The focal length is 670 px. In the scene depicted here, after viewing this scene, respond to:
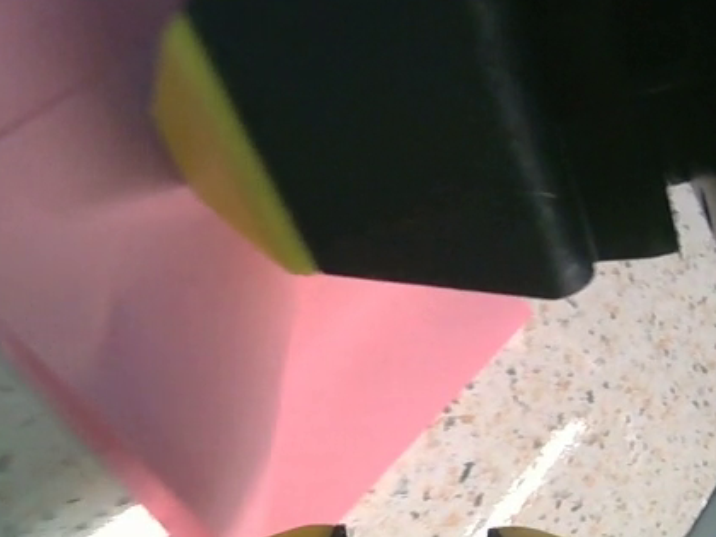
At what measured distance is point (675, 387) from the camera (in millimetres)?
207

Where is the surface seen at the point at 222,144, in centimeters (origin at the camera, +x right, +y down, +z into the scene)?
(-1.7, -1.5, 8.5)

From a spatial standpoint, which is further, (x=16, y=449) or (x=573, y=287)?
(x=16, y=449)

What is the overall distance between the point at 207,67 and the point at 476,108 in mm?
32

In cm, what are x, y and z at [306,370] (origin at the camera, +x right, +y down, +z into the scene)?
(-1.0, 2.1, 13.3)

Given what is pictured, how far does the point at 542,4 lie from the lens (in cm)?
7.0

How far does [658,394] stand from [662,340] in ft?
0.058

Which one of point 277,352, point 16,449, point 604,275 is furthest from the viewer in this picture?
point 604,275

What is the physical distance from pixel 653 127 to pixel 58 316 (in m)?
0.091

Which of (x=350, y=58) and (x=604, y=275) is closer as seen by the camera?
(x=350, y=58)

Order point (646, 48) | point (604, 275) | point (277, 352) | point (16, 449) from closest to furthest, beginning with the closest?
point (646, 48) < point (16, 449) < point (277, 352) < point (604, 275)

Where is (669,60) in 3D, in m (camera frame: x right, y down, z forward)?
(0.033, -0.022, 0.069)

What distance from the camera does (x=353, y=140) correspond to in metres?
0.078

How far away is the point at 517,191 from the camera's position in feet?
0.242

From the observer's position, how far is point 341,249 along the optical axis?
0.087 metres

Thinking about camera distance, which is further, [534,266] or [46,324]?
[46,324]

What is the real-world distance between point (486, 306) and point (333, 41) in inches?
3.90

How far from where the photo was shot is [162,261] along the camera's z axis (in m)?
0.117

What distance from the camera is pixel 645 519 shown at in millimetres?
202

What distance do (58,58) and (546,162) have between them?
7.8 centimetres

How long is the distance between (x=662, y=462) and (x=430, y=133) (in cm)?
17.9

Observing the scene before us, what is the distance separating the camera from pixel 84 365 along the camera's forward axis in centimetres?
11.1

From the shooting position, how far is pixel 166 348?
0.387 feet
